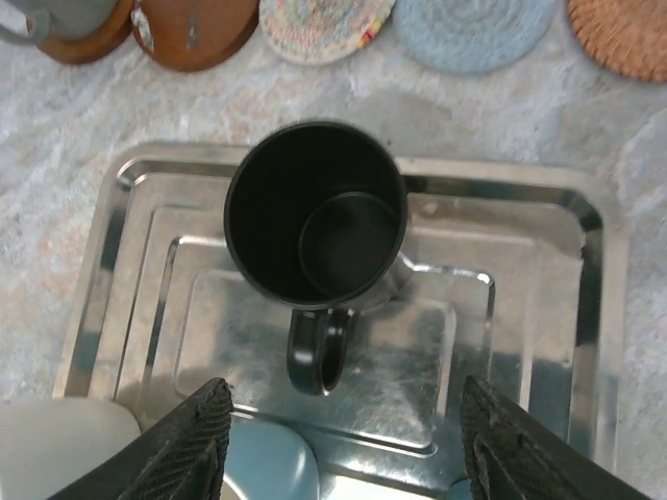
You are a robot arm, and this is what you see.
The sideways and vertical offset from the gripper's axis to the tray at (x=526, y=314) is 11 centimetres right and 6 centimetres down.
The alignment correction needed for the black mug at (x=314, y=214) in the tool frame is 2 centimetres left and 2 centimetres down.
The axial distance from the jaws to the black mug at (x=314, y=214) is 18 centimetres.
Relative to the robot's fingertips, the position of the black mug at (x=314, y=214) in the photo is higher.
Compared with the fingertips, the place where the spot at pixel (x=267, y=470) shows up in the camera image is lower.
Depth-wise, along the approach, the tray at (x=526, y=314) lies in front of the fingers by 13 centimetres.
